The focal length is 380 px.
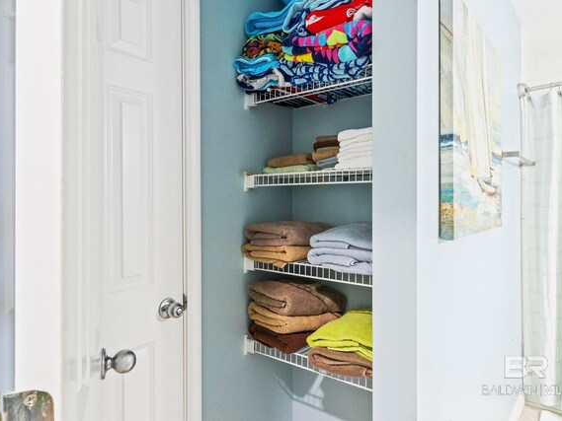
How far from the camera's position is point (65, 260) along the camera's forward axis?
323mm

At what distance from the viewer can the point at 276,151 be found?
5.77 ft

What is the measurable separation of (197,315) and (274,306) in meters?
0.29

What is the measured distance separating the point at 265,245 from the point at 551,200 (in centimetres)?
172

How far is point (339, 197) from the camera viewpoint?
5.62 feet

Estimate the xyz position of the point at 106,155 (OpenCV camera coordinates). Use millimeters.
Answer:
(-517, -164, 1149)

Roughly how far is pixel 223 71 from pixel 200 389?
1.20m

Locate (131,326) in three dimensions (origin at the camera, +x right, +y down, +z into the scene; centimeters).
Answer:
(-46, 36, 120)

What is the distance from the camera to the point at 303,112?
71.7 inches

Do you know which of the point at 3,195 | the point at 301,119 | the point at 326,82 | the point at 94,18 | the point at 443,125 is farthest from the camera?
the point at 301,119

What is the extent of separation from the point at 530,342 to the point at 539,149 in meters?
1.13

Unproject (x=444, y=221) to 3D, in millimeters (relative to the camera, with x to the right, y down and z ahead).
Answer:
(469, 31, 1092)

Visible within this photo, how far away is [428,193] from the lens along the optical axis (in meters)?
1.01

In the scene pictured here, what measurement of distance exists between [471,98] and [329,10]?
568mm

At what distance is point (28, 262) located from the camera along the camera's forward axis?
0.30 meters

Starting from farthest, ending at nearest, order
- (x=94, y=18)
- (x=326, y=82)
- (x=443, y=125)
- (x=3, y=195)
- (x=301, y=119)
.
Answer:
(x=301, y=119) → (x=326, y=82) → (x=443, y=125) → (x=94, y=18) → (x=3, y=195)

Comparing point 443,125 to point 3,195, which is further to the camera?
point 443,125

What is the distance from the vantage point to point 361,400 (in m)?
1.66

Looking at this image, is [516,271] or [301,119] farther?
[516,271]

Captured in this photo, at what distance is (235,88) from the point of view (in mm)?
1555

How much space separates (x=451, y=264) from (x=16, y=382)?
117 cm

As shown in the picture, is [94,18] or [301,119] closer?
[94,18]

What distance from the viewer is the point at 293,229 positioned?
1473mm
